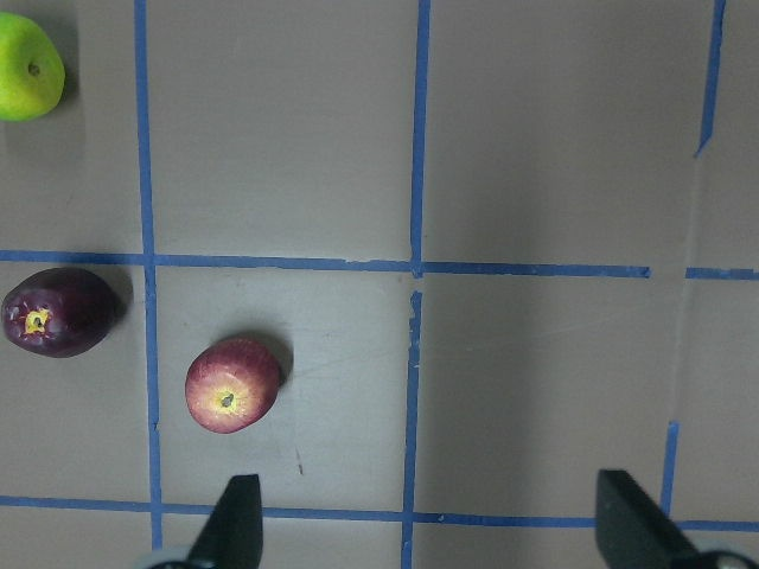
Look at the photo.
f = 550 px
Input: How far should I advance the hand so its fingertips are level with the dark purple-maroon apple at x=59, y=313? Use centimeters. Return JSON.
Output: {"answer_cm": 26.9}
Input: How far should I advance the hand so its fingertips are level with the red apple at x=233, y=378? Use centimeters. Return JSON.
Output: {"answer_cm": 28.0}
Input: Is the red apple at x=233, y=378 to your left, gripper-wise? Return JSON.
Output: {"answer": true}
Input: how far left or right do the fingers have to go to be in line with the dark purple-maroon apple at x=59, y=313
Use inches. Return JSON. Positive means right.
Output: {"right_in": -10.5}
